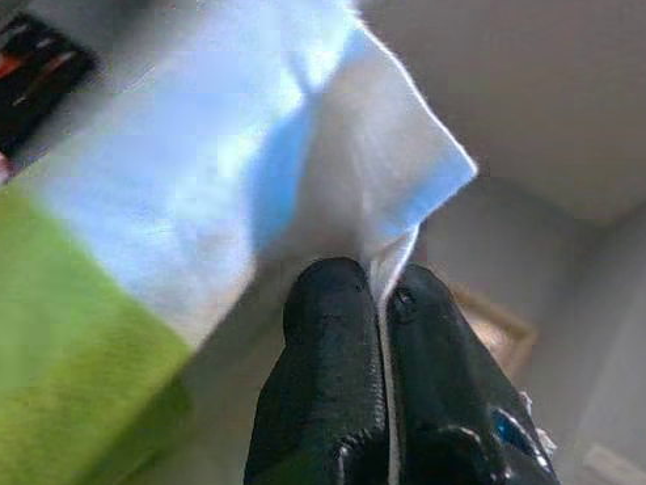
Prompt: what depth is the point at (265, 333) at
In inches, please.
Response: approximately 3.5 in

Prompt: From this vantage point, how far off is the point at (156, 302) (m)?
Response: approximately 0.070 m

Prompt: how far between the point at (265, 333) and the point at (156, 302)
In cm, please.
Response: approximately 2.4 cm

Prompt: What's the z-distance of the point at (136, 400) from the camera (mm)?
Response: approximately 68 mm

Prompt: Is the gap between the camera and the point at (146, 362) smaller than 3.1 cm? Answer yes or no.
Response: no

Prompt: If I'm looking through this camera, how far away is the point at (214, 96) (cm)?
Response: approximately 7.4 cm

